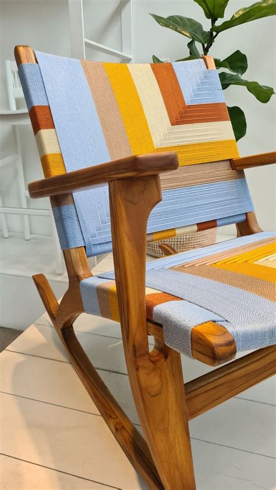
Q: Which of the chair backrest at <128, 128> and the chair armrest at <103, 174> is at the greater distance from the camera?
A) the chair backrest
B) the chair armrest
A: A
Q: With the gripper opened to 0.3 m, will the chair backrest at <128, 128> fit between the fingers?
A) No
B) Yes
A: A
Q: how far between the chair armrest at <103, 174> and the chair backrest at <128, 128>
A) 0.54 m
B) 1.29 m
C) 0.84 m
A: A
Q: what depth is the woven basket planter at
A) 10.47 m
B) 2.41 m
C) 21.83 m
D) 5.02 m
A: B
